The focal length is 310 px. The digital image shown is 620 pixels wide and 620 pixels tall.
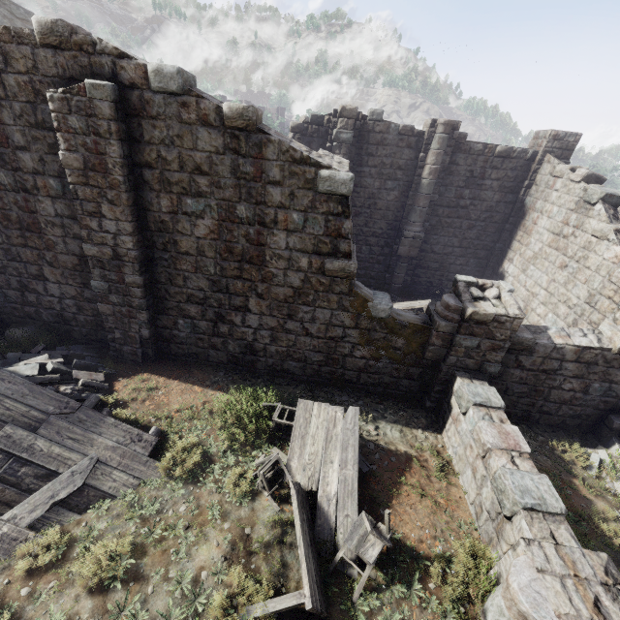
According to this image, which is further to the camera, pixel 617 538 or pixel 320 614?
pixel 617 538

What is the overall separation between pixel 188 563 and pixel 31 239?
8.44 metres

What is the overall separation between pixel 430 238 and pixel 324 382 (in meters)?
10.7

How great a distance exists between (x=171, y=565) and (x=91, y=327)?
7.07m

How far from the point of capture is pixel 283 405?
8211 millimetres

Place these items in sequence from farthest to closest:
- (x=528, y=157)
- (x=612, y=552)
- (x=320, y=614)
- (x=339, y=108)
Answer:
(x=528, y=157) > (x=339, y=108) > (x=612, y=552) > (x=320, y=614)

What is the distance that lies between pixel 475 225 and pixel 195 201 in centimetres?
1391

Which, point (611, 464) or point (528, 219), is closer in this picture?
point (611, 464)

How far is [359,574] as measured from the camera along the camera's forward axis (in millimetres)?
5141

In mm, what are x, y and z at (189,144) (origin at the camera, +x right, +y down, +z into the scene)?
(-2535, -3472, 6516)

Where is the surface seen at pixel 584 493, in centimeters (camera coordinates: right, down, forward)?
(638, 427, 721)

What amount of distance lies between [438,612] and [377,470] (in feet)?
8.10

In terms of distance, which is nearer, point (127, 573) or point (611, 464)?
point (127, 573)

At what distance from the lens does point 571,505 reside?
688cm

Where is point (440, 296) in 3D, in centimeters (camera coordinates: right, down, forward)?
(747, -75, 1777)

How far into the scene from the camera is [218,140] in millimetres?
6426

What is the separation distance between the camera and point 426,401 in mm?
8867

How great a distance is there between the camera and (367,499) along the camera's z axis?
6.33 m

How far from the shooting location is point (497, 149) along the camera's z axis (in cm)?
1382

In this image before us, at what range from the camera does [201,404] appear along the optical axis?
8.01m

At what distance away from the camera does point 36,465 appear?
18.1ft

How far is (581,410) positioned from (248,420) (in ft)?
30.3

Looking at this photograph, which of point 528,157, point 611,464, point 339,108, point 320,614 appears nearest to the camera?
point 320,614
